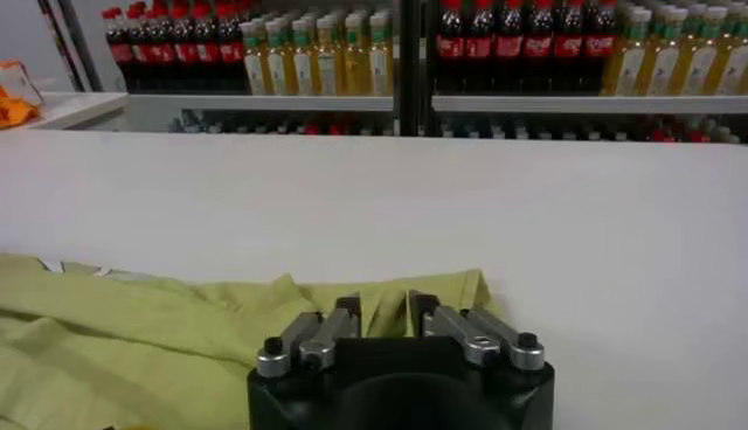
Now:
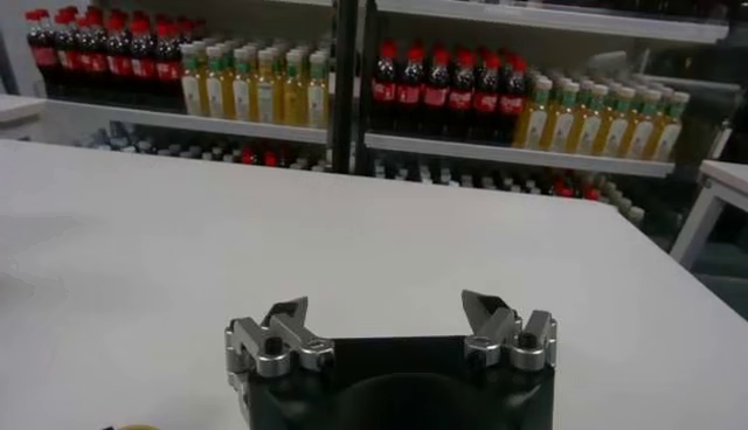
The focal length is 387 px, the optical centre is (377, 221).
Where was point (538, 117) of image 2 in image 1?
[633, 56]
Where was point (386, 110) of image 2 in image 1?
[454, 68]
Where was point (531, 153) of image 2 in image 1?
[624, 100]
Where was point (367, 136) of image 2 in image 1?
[435, 98]
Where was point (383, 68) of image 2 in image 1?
[450, 21]
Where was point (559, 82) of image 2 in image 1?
[659, 11]
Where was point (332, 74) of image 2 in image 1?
[396, 37]
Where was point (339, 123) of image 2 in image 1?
[405, 88]
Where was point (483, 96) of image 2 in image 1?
[565, 39]
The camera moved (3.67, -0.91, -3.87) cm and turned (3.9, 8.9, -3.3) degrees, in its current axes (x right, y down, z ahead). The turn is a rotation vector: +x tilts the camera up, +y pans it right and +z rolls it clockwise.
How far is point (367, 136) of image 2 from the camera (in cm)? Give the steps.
Same point in image 1: (435, 98)
Lens distortion: small
Corrected for the turn = (435, 98) rotated by (-3.9, -8.9, 3.3) degrees = (380, 129)
Shift in x = 380 - 367 = 13 px
Pixels from centre = 380 - 377 = 3 px
Depth = (focal length * move right - pixels from centre * move ahead) / shift = (387 * 3.67 - 3 * (-3.87)) / 13 = (1420.29 - (-11.61)) / 13 = 1431.9 / 13 = 110.1 cm
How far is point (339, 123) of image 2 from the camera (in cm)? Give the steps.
Same point in image 1: (405, 88)
Lens distortion: small
Corrected for the turn = (405, 88) rotated by (-3.9, -8.9, 3.3) degrees = (352, 117)
Shift in x = 352 - 339 = 13 px
Pixels from centre = 352 - 377 = -25 px
Depth = (focal length * move right - pixels from centre * move ahead) / shift = (387 * 3.67 - (-25) * (-3.87)) / 13 = (1420.29 - 96.75) / 13 = 1323.54 / 13 = 101.8 cm
